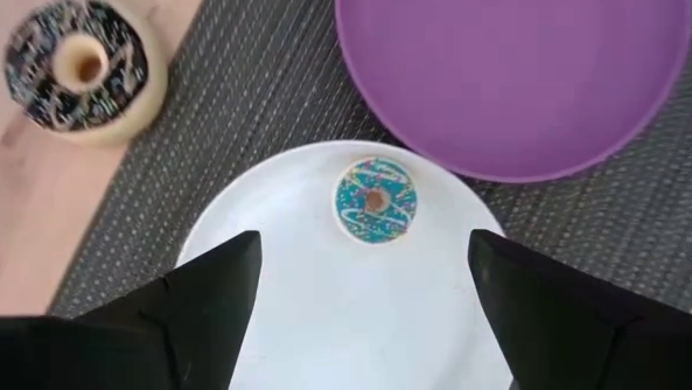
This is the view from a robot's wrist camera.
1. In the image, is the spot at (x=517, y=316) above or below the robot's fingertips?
The spot at (x=517, y=316) appears below the robot's fingertips in the image.
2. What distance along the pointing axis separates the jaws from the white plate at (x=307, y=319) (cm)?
8.7 centimeters ahead.
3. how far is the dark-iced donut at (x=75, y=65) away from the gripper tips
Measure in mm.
195 millimeters from the fingertips.
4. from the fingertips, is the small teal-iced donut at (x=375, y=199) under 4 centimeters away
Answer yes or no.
No
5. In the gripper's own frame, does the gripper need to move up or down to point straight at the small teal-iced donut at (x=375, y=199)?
Go down.
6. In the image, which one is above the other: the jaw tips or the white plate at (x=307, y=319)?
The jaw tips appear above the white plate at (x=307, y=319) in the image.
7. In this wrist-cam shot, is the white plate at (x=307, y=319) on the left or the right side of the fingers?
The white plate at (x=307, y=319)? left.
